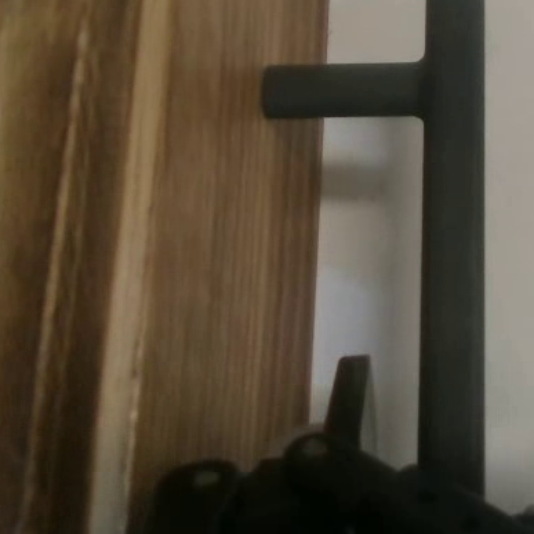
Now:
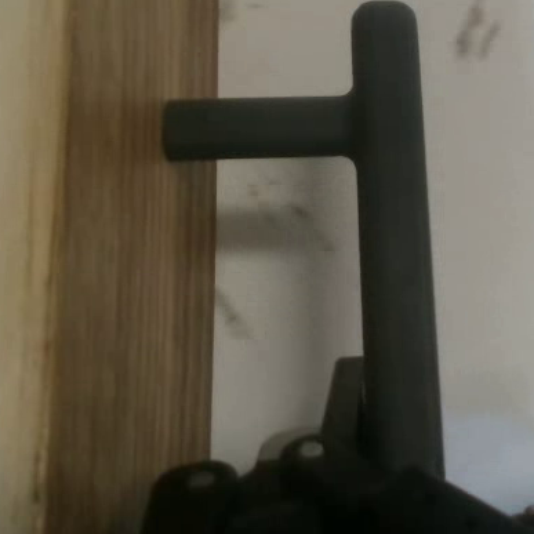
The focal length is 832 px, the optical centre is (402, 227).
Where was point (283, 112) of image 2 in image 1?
moved
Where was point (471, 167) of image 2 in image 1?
out of view
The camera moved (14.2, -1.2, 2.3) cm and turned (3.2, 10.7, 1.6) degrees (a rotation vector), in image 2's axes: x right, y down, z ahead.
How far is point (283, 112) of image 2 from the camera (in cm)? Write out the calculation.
Match in image 1: it moved, so can't triangulate
Depth by eye ~ 16.6 cm
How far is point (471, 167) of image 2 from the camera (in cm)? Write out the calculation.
Match in image 1: out of view, so can't triangulate
Depth by eye ~ 25.1 cm
